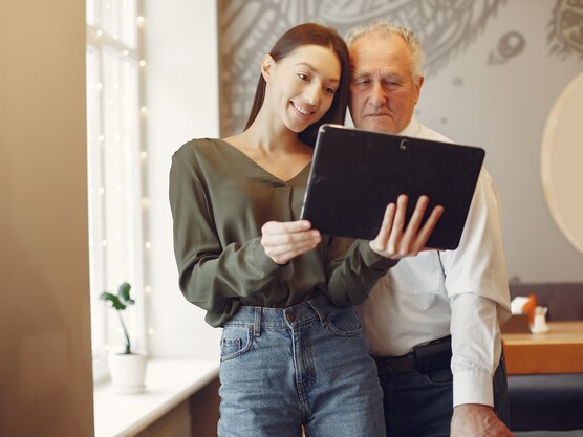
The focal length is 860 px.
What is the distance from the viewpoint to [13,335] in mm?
1758

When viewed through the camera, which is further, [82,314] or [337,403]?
[82,314]

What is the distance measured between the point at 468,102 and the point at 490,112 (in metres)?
0.14

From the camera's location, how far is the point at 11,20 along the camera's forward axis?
5.80 ft

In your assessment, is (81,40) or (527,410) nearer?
(81,40)

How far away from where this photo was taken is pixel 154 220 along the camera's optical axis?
4010mm

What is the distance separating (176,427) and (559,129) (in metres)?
2.74

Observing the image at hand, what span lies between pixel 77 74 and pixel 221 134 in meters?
2.19

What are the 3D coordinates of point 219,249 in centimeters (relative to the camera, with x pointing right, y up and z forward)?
(-14, -6, 166)

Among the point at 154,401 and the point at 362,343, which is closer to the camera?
the point at 362,343

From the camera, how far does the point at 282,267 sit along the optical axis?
1.52m

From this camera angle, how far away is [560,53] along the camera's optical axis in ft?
15.6

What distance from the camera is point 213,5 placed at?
405 centimetres

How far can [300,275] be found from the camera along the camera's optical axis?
164cm

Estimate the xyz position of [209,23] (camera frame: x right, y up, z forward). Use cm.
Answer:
(-39, 92, 405)

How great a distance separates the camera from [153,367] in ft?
12.6

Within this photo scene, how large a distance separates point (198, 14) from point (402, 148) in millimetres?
2854

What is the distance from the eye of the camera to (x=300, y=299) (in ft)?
5.38

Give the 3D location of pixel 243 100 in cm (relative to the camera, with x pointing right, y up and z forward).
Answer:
(-27, 66, 479)

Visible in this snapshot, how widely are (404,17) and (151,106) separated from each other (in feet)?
5.21

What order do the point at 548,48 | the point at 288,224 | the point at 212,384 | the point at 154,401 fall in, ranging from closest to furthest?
1. the point at 288,224
2. the point at 154,401
3. the point at 212,384
4. the point at 548,48

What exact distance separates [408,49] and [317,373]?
797 millimetres

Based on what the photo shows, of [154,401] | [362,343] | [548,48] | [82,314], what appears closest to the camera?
[362,343]
